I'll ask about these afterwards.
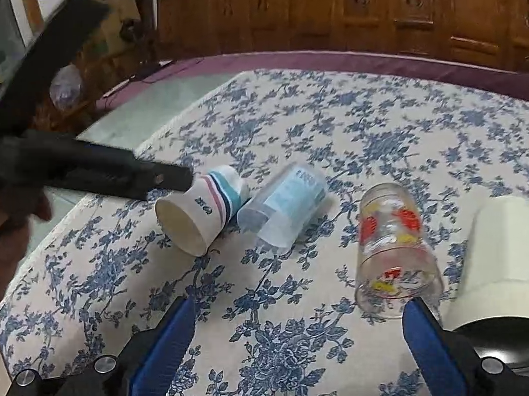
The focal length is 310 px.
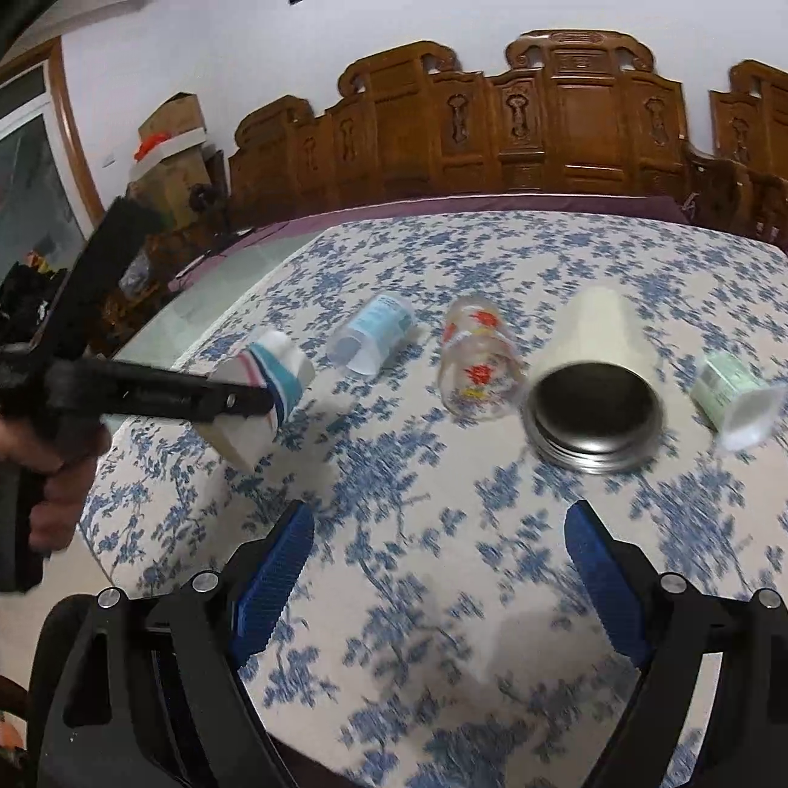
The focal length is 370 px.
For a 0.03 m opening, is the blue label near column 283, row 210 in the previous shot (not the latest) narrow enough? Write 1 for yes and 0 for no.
0
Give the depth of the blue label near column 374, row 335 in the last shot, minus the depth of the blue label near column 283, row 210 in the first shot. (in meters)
0.060 m
